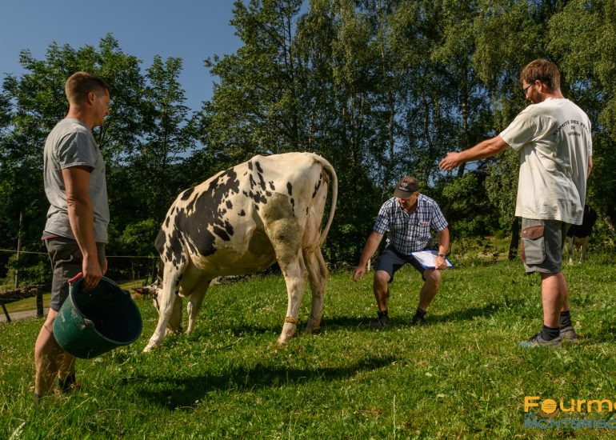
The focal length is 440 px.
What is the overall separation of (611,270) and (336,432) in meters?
10.7

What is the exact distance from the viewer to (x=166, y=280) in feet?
22.6

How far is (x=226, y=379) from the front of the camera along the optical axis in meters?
4.34

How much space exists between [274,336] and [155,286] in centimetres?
256

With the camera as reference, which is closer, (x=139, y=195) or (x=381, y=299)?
(x=381, y=299)

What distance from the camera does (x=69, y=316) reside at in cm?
340

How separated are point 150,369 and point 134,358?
1.65ft

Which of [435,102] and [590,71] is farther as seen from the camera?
[435,102]

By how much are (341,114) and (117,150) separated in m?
17.9

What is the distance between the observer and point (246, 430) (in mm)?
3170

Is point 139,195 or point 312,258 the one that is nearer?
point 312,258

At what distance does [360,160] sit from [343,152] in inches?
60.0

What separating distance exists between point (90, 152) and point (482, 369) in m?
3.74

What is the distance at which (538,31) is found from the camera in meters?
25.1

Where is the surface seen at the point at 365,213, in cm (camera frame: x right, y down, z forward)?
(341, -41, 2655)

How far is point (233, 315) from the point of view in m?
8.09

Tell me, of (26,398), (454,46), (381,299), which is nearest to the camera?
(26,398)

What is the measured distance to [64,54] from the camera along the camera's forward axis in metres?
33.8

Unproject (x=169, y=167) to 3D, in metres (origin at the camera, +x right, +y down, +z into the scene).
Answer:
(-10.80, -4.08, 34.62)

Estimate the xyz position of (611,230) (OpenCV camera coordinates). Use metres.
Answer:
(16.46, 0.59, 24.11)

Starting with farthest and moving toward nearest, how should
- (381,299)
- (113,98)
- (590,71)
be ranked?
(113,98)
(590,71)
(381,299)

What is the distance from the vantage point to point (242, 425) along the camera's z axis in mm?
3254

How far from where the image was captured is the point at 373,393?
3.62 meters
